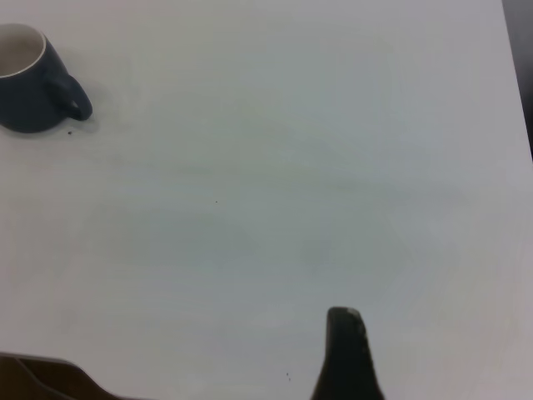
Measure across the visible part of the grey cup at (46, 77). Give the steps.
Real size ≈ 10.0 cm
Opposite edges: (46, 37), (46, 130)
Size in pixels = 130 - 37 = 93 px
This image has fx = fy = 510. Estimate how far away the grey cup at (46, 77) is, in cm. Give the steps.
Distance from the camera = focal length · real size / size in pixels = 510 · 10.0 / 93 = 54.8 cm
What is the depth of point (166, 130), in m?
0.572
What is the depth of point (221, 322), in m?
0.469
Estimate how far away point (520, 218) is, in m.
0.522
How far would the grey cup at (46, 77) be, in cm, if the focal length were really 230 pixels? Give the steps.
Distance from the camera = focal length · real size / size in pixels = 230 · 10.0 / 93 = 24.7 cm
